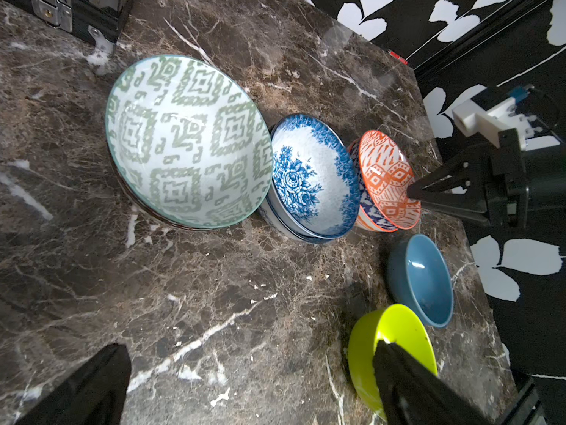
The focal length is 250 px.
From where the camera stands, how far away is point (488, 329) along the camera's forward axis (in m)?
0.556

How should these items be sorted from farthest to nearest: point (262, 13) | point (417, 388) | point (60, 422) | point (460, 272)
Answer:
point (460, 272), point (262, 13), point (417, 388), point (60, 422)

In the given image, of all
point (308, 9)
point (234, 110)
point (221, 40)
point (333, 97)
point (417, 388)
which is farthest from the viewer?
point (308, 9)

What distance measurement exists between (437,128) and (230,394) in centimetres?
77.5

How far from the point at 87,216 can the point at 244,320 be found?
154 mm

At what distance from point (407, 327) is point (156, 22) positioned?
1.395 ft

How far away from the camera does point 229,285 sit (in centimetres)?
23.4

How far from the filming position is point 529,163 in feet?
0.860

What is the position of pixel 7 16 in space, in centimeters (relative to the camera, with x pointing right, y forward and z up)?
(-21.5, 17.1, 14.3)

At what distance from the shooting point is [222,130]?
0.216 m

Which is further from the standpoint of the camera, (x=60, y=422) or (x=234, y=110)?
(x=234, y=110)

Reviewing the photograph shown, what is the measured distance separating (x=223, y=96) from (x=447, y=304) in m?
0.394

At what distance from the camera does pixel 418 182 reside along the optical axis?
0.328m

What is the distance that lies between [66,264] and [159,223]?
0.229ft

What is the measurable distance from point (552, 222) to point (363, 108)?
45.5 cm

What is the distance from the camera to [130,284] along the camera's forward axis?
18.2 cm

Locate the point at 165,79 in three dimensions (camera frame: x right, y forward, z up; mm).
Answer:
(-86, 174, 90)

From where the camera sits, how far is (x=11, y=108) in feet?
0.525

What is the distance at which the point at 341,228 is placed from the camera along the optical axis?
0.251 metres

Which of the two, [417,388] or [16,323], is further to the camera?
[16,323]

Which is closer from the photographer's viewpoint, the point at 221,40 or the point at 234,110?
the point at 234,110

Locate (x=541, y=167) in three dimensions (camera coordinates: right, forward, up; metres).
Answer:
(0.226, 0.257, 0.037)

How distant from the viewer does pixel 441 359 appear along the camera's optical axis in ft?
1.388
